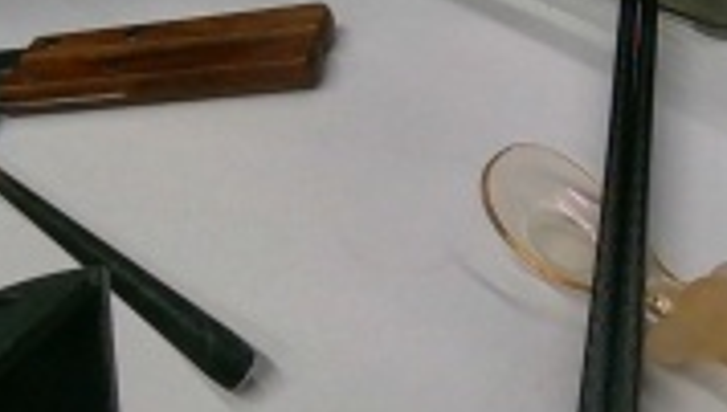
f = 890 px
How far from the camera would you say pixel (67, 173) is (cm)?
Maybe 25.1 cm.

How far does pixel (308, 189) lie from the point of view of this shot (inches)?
About 8.8 in from the camera.

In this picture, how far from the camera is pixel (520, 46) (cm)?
24.8 cm or so.

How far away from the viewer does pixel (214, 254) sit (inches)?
The camera is 8.4 in from pixel (214, 254).

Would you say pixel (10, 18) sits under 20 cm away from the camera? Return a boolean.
False

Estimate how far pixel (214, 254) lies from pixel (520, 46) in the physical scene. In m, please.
I'd say 0.103 m.

